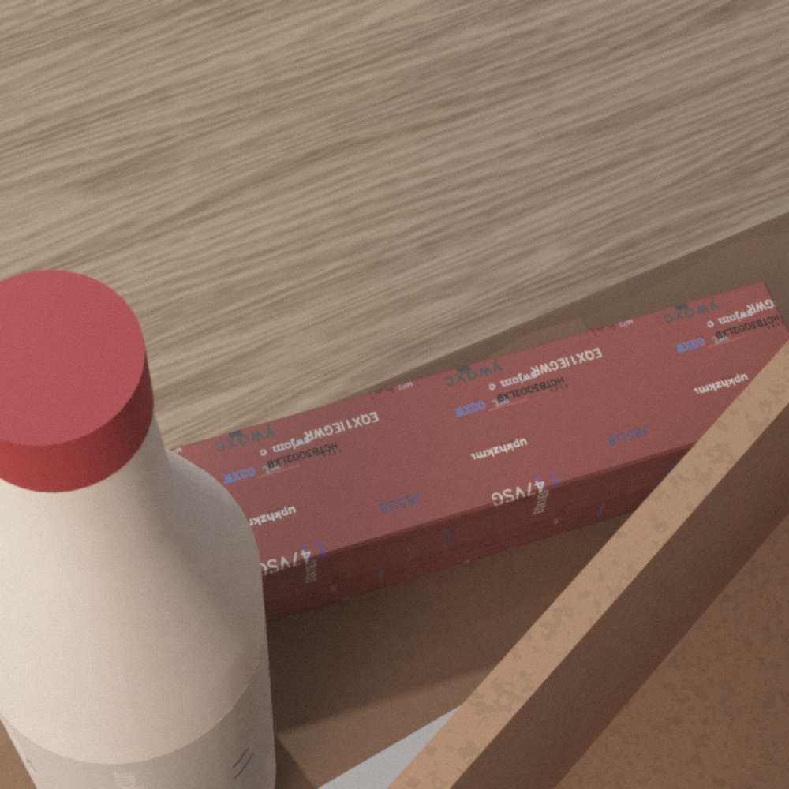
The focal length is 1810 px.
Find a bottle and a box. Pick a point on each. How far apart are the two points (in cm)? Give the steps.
Bottle: pixel (117, 566), depth: about 30.9 cm
Box: pixel (486, 450), depth: about 48.2 cm
Offset across the image: about 7.3 cm
Depth offset = 48.2 - 30.9 = 17.3 cm
Distance = sqrt(offset across the image^2 + depth offset^2) = sqrt(7.3^2 + 17.3^2) = 18.8 cm
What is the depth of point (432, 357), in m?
1.424
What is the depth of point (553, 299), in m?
1.452
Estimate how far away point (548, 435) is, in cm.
48.5
